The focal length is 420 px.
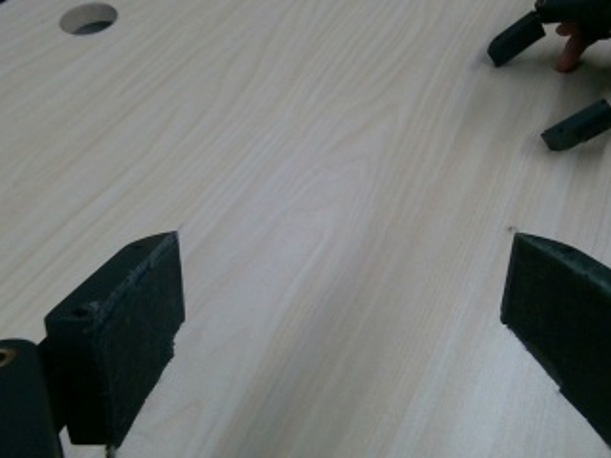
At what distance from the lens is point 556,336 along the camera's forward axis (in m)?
0.081

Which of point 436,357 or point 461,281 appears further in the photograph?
point 461,281

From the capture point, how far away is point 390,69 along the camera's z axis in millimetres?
333

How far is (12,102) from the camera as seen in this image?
0.307 m

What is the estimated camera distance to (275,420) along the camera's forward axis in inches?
7.71

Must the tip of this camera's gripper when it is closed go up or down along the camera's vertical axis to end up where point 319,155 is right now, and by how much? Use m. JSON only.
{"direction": "up", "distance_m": 0.058}

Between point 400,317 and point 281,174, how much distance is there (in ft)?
0.387

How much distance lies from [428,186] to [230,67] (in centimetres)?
18.3

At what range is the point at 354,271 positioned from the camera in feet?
0.778

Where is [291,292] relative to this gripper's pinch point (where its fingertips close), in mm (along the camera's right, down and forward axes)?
(-18, 28, 116)

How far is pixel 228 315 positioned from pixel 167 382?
0.044m

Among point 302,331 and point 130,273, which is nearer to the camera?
point 130,273

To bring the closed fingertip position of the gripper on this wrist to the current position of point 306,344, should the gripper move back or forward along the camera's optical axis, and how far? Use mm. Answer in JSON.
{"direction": "forward", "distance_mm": 102}

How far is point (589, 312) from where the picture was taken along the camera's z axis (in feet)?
0.240

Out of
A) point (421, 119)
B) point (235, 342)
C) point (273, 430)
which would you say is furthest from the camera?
point (421, 119)

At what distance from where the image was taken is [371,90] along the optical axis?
31.9cm

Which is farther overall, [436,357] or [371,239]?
[371,239]

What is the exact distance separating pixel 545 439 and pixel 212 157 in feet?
0.806

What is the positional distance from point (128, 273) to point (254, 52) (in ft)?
1.006

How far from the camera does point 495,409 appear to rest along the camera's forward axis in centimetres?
20.0

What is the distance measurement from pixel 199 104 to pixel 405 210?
17.0 centimetres

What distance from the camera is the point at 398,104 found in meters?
0.311

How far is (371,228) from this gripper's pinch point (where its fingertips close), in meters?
0.142

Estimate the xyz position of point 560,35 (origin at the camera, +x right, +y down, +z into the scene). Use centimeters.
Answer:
(20.5, -15.6, 32.9)

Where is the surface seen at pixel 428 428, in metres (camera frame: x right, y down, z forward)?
(0.058, 0.095, 0.195)

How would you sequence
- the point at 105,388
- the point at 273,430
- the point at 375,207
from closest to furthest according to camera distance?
the point at 105,388
the point at 273,430
the point at 375,207

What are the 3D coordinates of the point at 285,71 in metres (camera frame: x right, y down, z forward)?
(-0.016, -0.125, 0.329)
